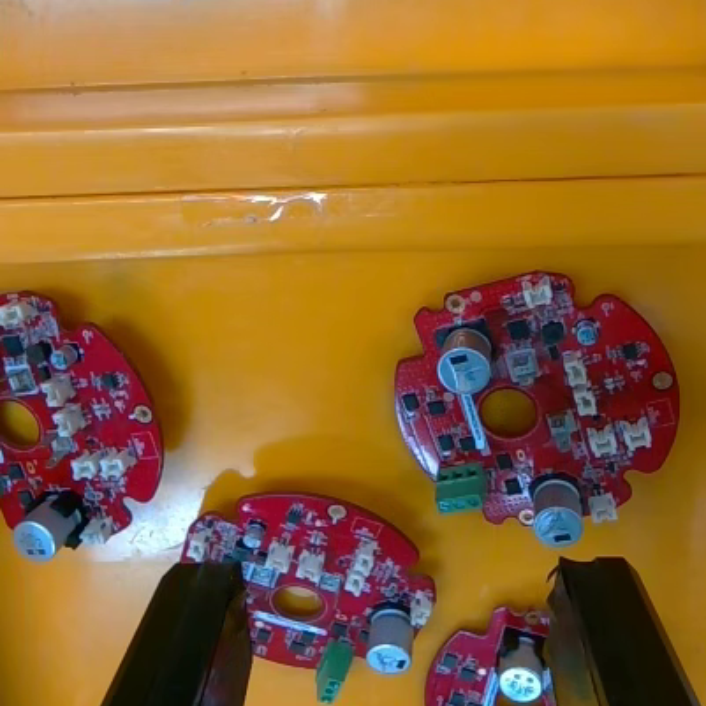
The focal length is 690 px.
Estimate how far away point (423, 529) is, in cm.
25.1
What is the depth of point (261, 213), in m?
0.152
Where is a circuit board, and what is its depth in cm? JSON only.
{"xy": [599, 391], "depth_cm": 21.9}
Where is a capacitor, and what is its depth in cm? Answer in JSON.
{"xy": [558, 513], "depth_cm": 22.0}
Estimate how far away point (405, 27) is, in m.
0.201
